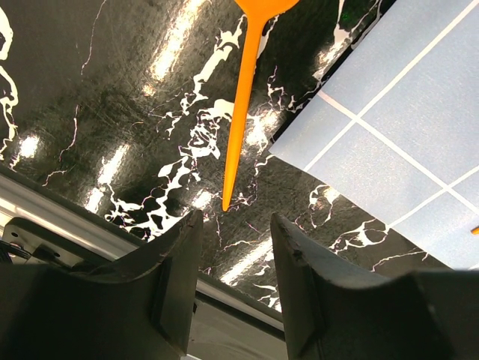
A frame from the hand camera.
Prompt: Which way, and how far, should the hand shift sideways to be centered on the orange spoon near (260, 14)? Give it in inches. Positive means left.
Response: -0.4

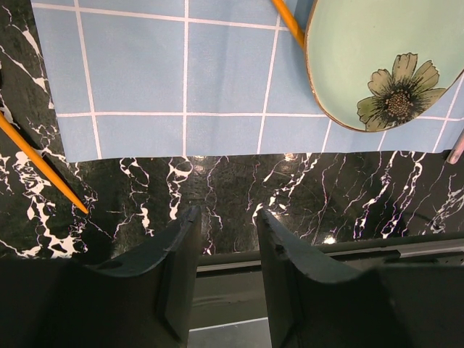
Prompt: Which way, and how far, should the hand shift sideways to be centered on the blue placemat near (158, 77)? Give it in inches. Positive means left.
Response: 2.6

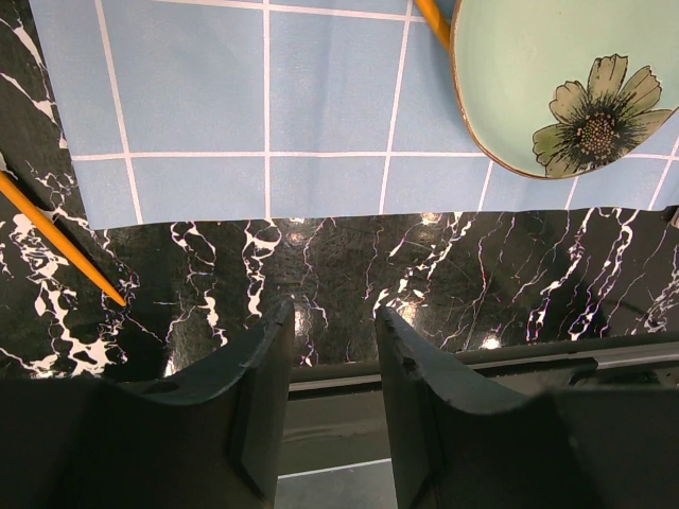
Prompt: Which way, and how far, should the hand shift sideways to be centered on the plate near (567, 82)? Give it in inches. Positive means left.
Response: -6.1

